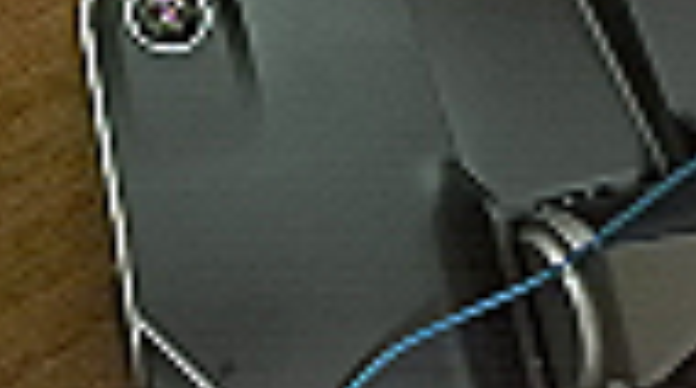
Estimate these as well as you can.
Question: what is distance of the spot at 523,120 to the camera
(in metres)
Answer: 0.513 m.

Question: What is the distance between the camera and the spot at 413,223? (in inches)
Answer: 17.3 in.

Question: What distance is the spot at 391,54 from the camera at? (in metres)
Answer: 0.474 m.

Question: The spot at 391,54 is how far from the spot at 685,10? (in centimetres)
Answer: 27.0 cm.

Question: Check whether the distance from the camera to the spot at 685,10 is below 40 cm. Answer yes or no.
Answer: No.

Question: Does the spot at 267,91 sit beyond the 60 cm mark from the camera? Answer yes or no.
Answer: No.

